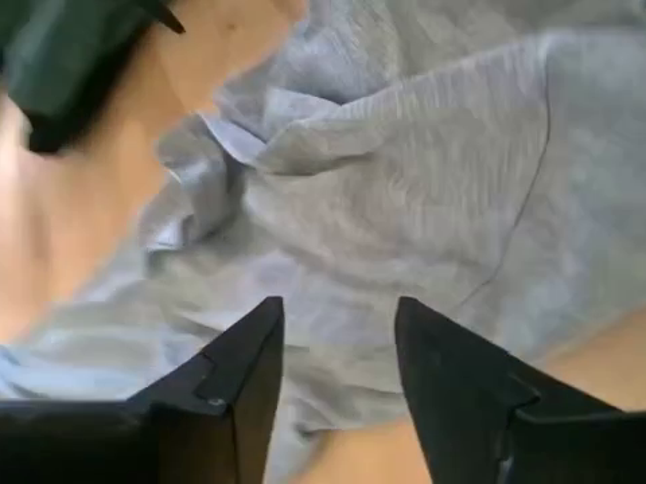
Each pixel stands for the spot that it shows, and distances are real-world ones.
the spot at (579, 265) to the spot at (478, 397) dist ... 101 mm.
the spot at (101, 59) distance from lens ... 328 mm.
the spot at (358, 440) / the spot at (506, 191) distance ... 129 mm.
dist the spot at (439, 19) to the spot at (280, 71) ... 84 mm.
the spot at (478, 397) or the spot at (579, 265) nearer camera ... The spot at (478, 397).
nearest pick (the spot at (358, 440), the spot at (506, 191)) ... The spot at (506, 191).
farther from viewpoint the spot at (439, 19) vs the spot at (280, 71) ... The spot at (280, 71).
